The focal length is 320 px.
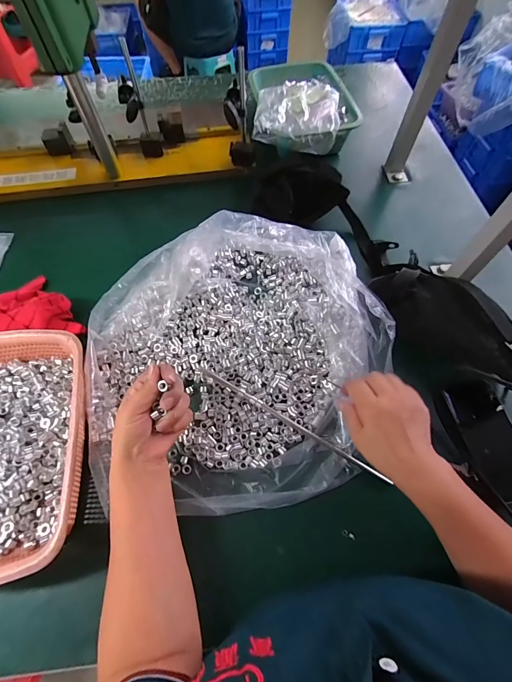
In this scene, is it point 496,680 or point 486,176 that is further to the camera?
point 486,176

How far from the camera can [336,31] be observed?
166.5 centimetres

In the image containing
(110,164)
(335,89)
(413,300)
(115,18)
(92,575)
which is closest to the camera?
(92,575)

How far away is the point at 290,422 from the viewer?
1.482 feet

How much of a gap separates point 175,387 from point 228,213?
294mm

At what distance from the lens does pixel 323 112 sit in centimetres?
66.5

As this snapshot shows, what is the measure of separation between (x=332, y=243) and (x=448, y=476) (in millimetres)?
371

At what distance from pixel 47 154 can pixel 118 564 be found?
2.627 ft

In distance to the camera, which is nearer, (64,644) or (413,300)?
(64,644)

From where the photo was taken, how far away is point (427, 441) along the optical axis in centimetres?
36.5

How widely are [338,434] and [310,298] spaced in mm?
217

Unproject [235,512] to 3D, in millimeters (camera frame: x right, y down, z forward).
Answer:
(-26, 217, 397)

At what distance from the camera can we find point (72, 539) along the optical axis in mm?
386

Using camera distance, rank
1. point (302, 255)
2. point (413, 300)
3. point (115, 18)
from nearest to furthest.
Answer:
1. point (413, 300)
2. point (302, 255)
3. point (115, 18)

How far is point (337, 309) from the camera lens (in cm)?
49.8

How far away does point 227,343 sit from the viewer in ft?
1.667

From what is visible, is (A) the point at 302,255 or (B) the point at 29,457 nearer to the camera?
(B) the point at 29,457

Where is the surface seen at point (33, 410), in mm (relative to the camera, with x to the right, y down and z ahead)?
(-314, 99, 447)

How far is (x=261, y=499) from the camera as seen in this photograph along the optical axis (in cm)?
40.5

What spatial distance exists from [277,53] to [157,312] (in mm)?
2294

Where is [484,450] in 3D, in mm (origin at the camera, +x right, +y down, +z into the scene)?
(307, 148, 436)

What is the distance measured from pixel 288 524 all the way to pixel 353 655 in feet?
0.632

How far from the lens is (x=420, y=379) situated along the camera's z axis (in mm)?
479
